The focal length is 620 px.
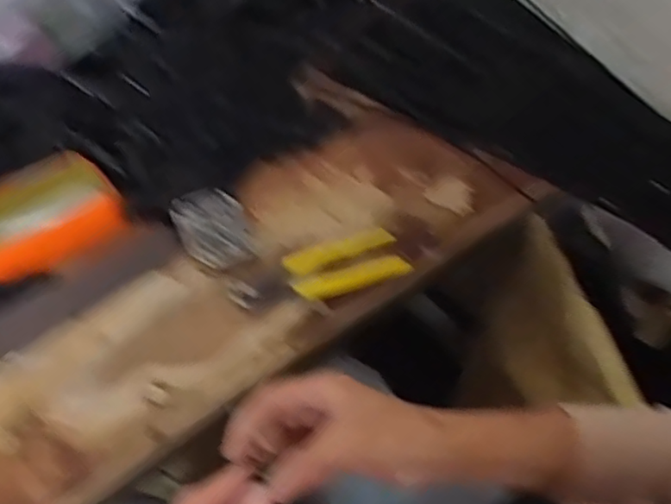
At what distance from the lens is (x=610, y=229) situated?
72.9 cm

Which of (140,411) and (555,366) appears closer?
(140,411)

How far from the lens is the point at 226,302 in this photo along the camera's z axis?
1.898ft

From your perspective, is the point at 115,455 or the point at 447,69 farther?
the point at 447,69

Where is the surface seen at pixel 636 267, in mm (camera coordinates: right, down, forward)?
(376, 19, 780)

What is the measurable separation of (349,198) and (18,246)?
32.6 cm

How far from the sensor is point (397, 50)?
0.74 m

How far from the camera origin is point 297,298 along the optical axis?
0.58m

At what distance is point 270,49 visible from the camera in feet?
2.56

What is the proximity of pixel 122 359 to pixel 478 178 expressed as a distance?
40.2 cm

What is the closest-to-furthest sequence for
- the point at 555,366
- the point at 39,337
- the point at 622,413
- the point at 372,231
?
the point at 622,413, the point at 39,337, the point at 372,231, the point at 555,366

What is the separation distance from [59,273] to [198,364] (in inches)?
6.41

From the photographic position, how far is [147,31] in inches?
28.87

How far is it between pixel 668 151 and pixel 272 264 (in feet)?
1.43

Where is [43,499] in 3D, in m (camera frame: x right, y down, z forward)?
(-0.223, 0.189, 0.478)

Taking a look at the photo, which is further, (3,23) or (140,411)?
(3,23)

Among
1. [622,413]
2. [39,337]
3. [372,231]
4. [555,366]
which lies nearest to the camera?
[622,413]

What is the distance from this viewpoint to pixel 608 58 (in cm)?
70.9

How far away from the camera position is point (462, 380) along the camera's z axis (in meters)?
0.83

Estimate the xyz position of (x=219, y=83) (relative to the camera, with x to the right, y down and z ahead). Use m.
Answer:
(-0.133, -0.193, 0.717)

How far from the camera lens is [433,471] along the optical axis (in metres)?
0.40

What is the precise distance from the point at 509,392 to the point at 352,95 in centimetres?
41.0

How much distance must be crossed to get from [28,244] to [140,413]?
202 mm
